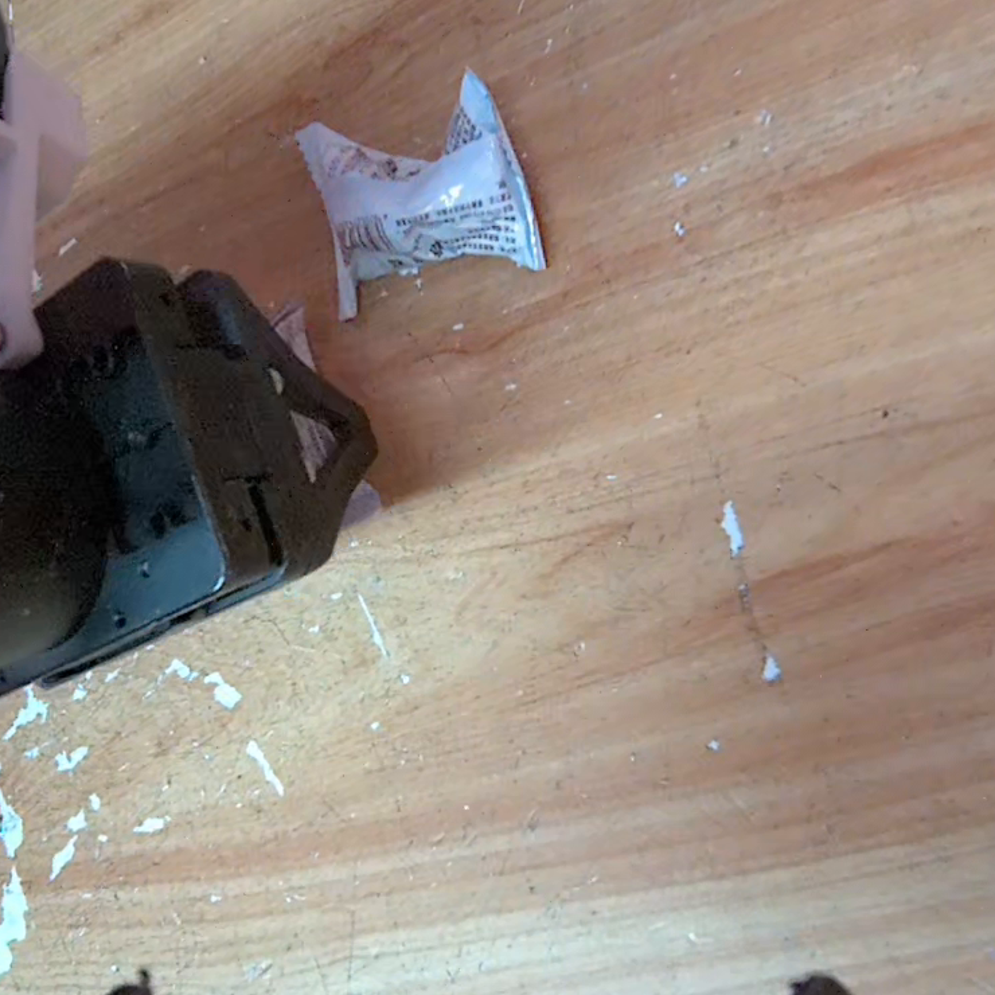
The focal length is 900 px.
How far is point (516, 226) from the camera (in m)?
0.259
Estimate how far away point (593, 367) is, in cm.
25.2
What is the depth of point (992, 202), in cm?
21.8
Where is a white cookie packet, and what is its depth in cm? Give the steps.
Pixel: (413, 210)
Endpoints: (327, 216), (520, 167)
Size in pixels = sqrt((520 - 327)^2 + (216 - 167)^2) = 199 px
Physical size ≈ 5.8 cm
Depth = focal length * physical size / size in pixels = 900 * 5.8 / 199 = 26.2 cm
